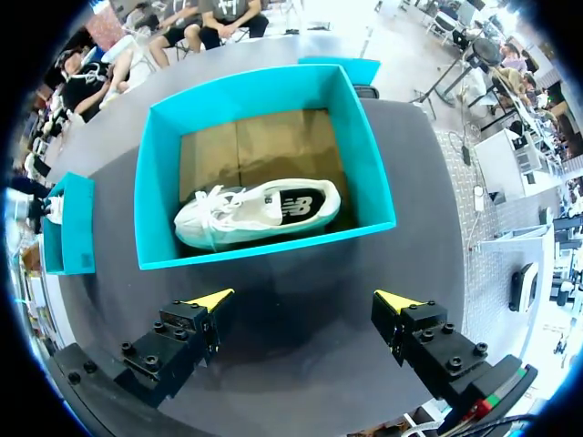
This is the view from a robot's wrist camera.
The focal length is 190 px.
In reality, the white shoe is 3.0 inches wide.
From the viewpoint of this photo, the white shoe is 10.3 inches away.
